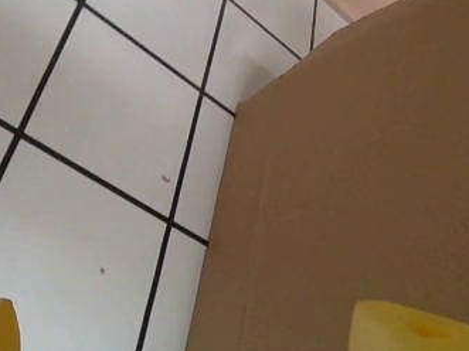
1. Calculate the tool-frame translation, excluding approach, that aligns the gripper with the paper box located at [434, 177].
4.1 in right, 2.0 in down.
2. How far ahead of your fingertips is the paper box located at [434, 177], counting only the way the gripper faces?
5.1 in.
